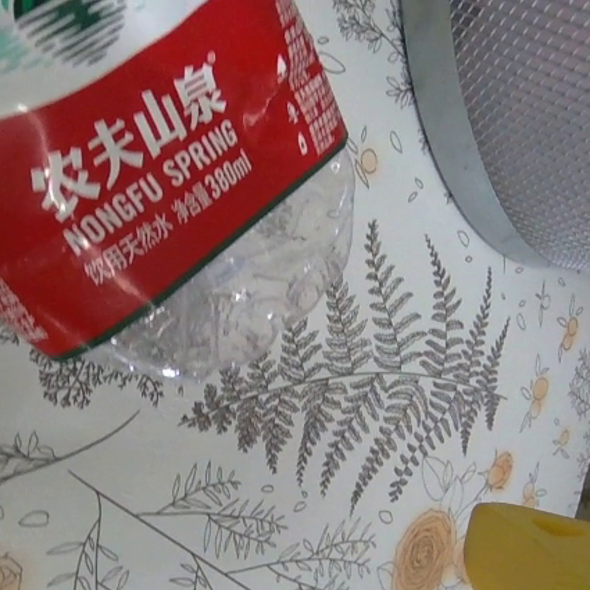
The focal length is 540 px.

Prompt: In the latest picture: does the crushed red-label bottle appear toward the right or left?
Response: left

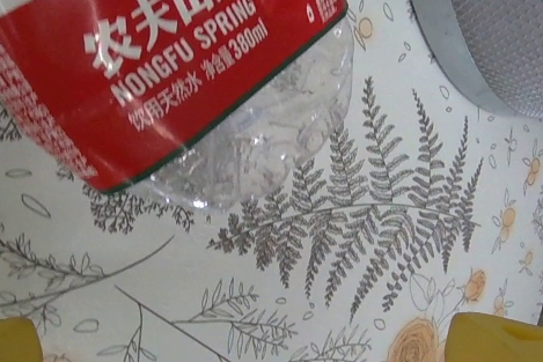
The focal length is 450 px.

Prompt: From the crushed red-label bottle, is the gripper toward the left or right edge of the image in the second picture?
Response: right

